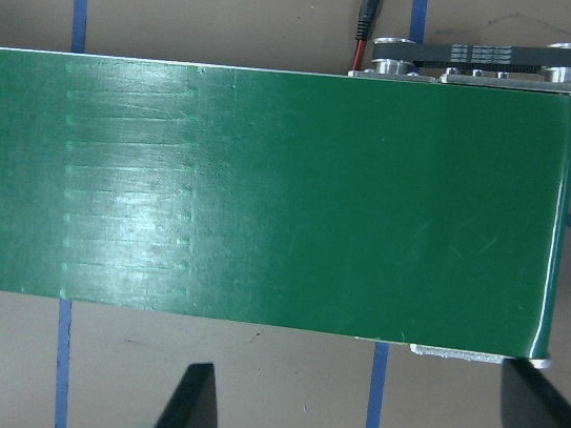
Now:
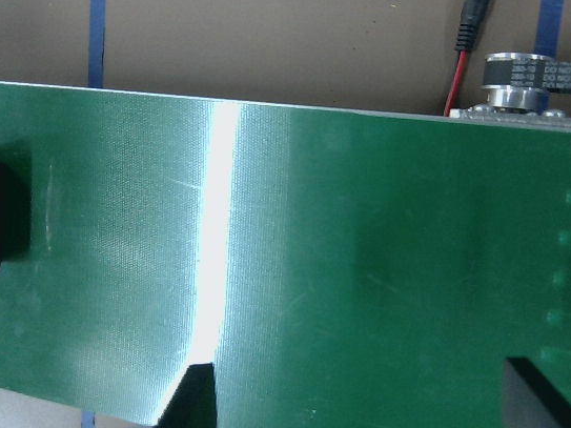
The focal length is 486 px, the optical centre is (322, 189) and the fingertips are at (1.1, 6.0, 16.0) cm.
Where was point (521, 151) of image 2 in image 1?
[392, 97]
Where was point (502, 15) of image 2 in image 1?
[386, 14]
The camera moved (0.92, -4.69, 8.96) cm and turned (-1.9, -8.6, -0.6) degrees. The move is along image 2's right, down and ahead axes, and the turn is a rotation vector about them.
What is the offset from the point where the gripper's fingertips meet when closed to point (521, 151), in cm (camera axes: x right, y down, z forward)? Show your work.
Match in image 1: (392, 97)
Lens distortion: small
With the camera's turn undone = (392, 97) rotated by (1.9, 8.6, 0.6) degrees = (471, 78)
Shift in y = 78 - 151 = -73 px
Pixels from centre = 78 - 189 = -111 px
Depth = (focal length * move down - pixels from centre * move ahead) / shift = (486 * (-4.69) - (-111) * 8.96) / (-73) = (-2279.34 - (-994.56)) / (-73) = -1284.78 / (-73) = 17.6 cm
Right of the camera = (x - centre x) * depth / focal length = (521 - 322) * 17.6 / 486 = 7.2 cm
Down from the camera = (y - centre y) * depth / focal length = (151 - 189) * 17.6 / 486 = -1.4 cm
Offset = (right, down, depth) - fingertips = (7.2, -1.4, 17.6) - (1.1, 6.0, 16.0) = (6.1, -7.4, 1.6) cm
If I closed now, would that point be between the fingertips? no
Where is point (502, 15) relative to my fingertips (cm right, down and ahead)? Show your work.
Match in image 1: (386, 14)
Lens distortion: small
With the camera's turn undone = (386, 14) rotated by (1.9, 8.6, 0.6) degrees = (466, -9)
Shift in x = 466 - 502 = -36 px
Pixels from centre = 466 - 322 = 144 px
Depth = (focal length * move right - pixels from centre * move ahead) / shift = (486 * 0.92 - 144 * 8.96) / (-36) = (447.12 - 1290.24) / (-36) = -843.12 / (-36) = 23.4 cm
Right of the camera = (x - centre x) * depth / focal length = (502 - 322) * 23.4 / 486 = 8.7 cm
Down from the camera = (y - centre y) * depth / focal length = (15 - 189) * 23.4 / 486 = -8.4 cm
Offset = (right, down, depth) - fingertips = (8.7, -8.4, 23.4) - (1.1, 6.0, 16.0) = (7.6, -14.4, 7.4) cm
If I closed now, would that point be between the fingertips? no
